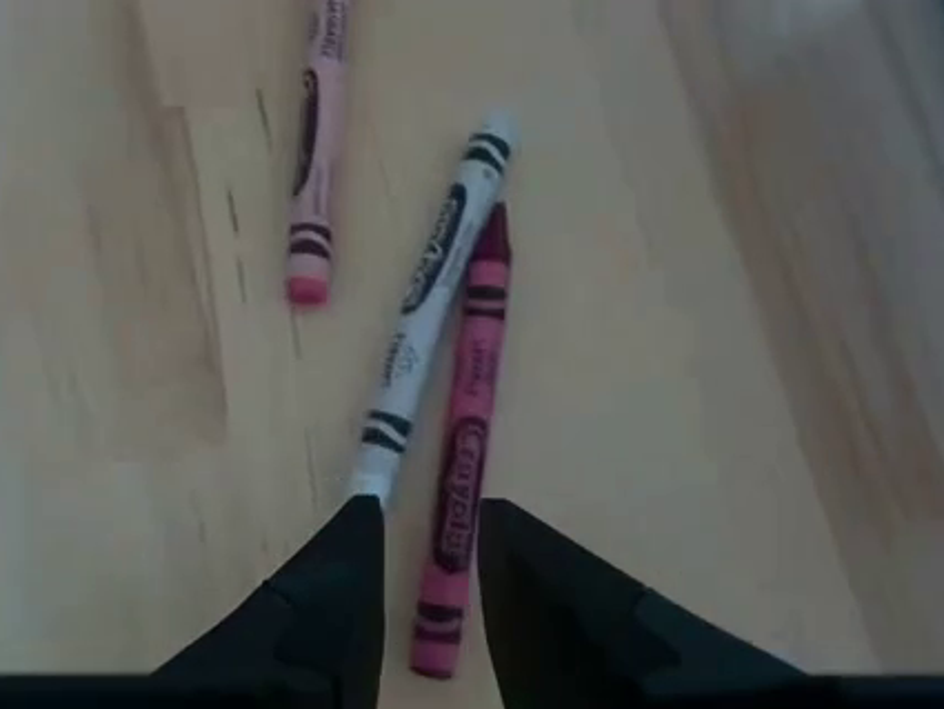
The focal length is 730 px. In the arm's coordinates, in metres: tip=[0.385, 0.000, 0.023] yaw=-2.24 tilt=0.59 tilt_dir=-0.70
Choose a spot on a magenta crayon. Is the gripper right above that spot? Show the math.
Magenta crayon: pixel (463, 481)
Spot straight below the gripper: (422, 537)
Error right in the picture: about 0.007 m
Error up in the picture: about 0.011 m
Picture right, in the arm's axes = (cos(yaw), sin(yaw)) = (cos(-2.24), sin(-2.24)) = (-0.620, -0.784)
Picture up, in the arm's axes = (-sin(yaw), cos(yaw)) = (0.784, -0.620)
Move = error right * picture right + error up * picture up = 0.007 * (-0.620, -0.784) + 0.011 * (0.784, -0.620) = (0.004, -0.012) m
Target = tip + move = (0.385, 0.000) + (0.004, -0.012) = (0.389, -0.012) m
Distance to move = sqrt(0.004^2 + (-0.012)^2) = 0.013 m
Lined up (within 0.02 m)? 0.013 < 0.02, so yes
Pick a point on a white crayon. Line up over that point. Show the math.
White crayon: pixel (427, 301)
Spot straight below the gripper: (422, 537)
Error right in the picture: about 0.001 m
Error up in the picture: about 0.044 m
Picture right, in the arm's axes = (cos(yaw), sin(yaw)) = (cos(-2.24), sin(-2.24)) = (-0.620, -0.784)
Picture up, in the arm's axes = (-sin(yaw), cos(yaw)) = (0.784, -0.620)
Move = error right * picture right + error up * picture up = 0.001 * (-0.620, -0.784) + 0.044 * (0.784, -0.620) = (0.034, -0.028) m
Target = tip + move = (0.385, 0.000) + (0.034, -0.028) = (0.419, -0.028) m
Distance to move = sqrt(0.034^2 + (-0.028)^2) = 0.044 m
Lined up already (within 0.02 m)? 0.044 >= 0.02, so no
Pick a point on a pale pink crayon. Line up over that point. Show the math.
Pale pink crayon: pixel (309, 165)
Spot straight below the gripper: (422, 537)
Error right in the picture: about -0.022 m
Error up in the picture: about 0.072 m
Picture right, in the arm's axes = (cos(yaw), sin(yaw)) = (cos(-2.24), sin(-2.24)) = (-0.620, -0.784)
Picture up, in the arm's axes = (-sin(yaw), cos(yaw)) = (0.784, -0.620)
Move = error right * picture right + error up * picture up = -0.022 * (-0.620, -0.784) + 0.072 * (0.784, -0.620) = (0.070, -0.027) m
Target = tip + move = (0.385, 0.000) + (0.070, -0.027) = (0.455, -0.027) m
Distance to move = sqrt(0.070^2 + (-0.027)^2) = 0.075 m
Lined up already (within 0.02 m)? 0.075 >= 0.02, so no
